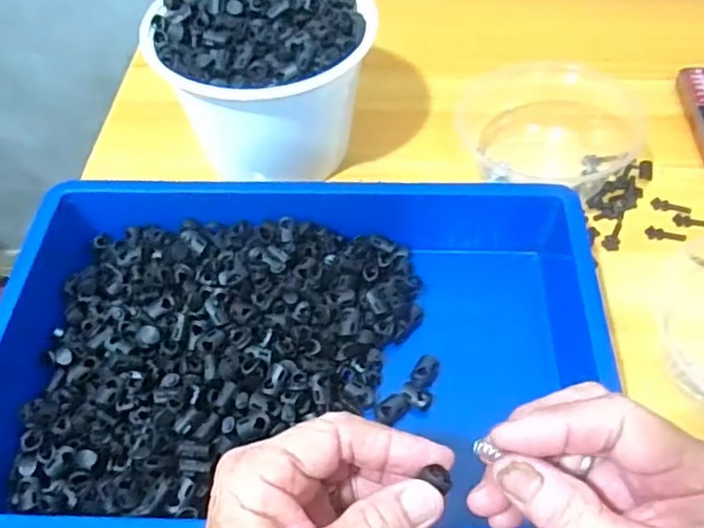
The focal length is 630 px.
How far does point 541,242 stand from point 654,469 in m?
0.253

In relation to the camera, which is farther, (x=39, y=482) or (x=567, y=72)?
(x=567, y=72)

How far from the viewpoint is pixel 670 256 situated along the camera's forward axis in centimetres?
47.5

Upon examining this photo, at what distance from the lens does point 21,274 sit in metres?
0.411

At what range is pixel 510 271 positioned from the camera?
460 mm

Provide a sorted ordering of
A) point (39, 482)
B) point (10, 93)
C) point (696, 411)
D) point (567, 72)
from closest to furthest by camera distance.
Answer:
point (39, 482) < point (696, 411) < point (567, 72) < point (10, 93)

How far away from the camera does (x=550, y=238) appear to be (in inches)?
17.93

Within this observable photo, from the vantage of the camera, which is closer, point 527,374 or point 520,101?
point 527,374

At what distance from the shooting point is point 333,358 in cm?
40.5

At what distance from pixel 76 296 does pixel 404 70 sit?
0.368 meters

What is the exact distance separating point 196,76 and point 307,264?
145 mm

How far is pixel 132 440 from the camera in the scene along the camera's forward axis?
367 millimetres

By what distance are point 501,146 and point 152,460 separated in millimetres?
366

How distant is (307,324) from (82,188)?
0.193 metres

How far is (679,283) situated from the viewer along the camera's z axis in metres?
0.460

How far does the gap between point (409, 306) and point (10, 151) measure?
787mm

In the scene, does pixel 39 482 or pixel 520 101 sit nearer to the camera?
pixel 39 482

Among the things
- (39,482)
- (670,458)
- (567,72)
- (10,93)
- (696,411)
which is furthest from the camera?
(10,93)

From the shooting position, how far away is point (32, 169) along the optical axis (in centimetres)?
97.8

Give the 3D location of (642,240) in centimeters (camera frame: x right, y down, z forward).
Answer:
(22.4, -1.7, 48.5)

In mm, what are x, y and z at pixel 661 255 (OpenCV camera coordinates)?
(235, -6, 476)

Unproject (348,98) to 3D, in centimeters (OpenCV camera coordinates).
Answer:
(-0.2, -12.4, 49.0)

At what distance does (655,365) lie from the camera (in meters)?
0.426
